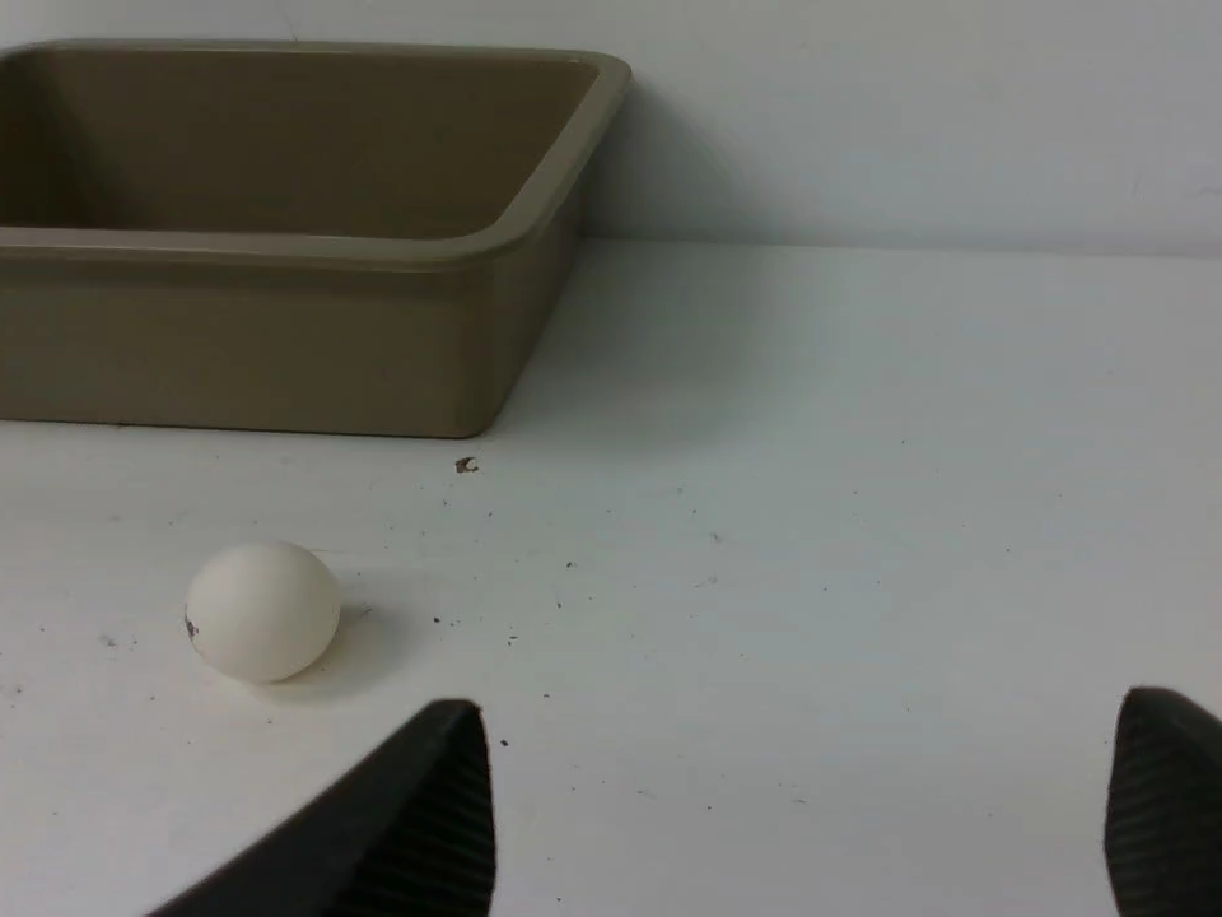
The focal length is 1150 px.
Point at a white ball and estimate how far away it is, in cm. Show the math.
Location: (265, 596)
Endpoints: (262, 543), (262, 682)
Size in pixels = 682 - 543 = 139 px
Real size ≈ 4.0 cm
Depth = focal length · real size / size in pixels = 1150 · 4.0 / 139 = 33.1 cm
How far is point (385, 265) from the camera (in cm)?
36.3
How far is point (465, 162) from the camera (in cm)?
55.7
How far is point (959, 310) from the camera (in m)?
0.532
